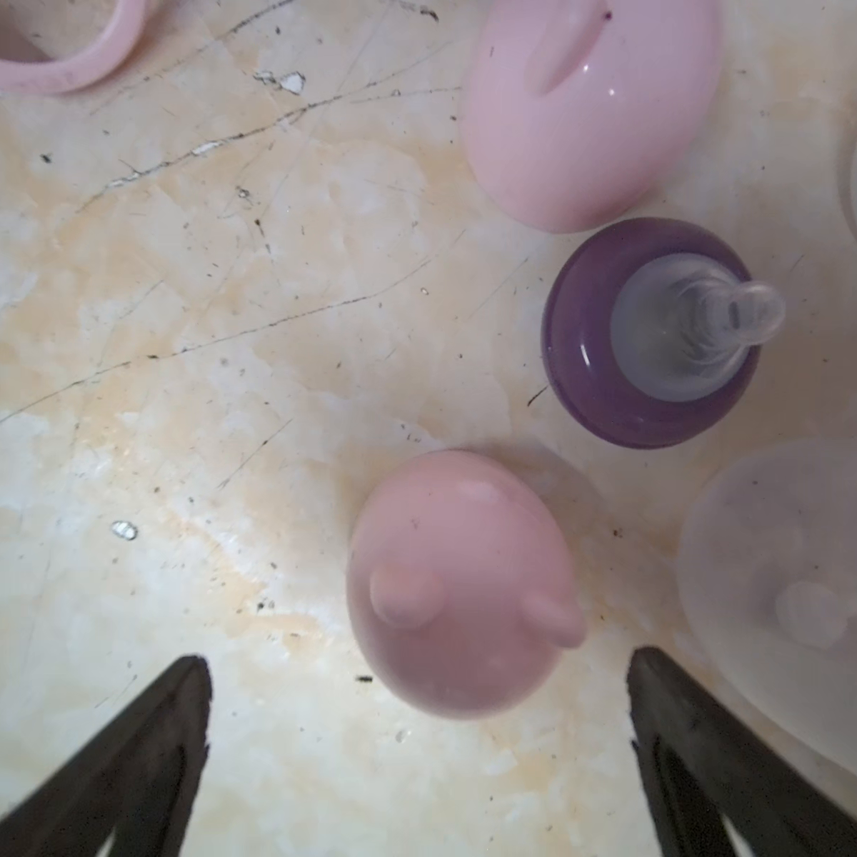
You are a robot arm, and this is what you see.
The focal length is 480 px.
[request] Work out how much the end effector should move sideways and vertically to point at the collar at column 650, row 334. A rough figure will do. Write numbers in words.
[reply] Right by seven centimetres, then up by five centimetres
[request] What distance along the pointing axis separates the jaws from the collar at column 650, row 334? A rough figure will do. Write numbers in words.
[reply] Seven centimetres
